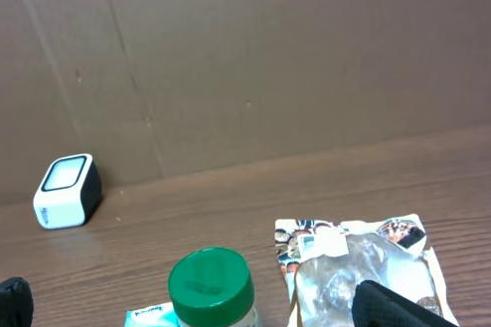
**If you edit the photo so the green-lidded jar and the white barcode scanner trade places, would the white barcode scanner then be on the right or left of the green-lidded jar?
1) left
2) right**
2

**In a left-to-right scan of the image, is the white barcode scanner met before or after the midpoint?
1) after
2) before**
2

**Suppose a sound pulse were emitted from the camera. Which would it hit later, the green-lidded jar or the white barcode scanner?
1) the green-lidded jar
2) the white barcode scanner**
2

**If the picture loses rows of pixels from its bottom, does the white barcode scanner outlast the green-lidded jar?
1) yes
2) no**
1

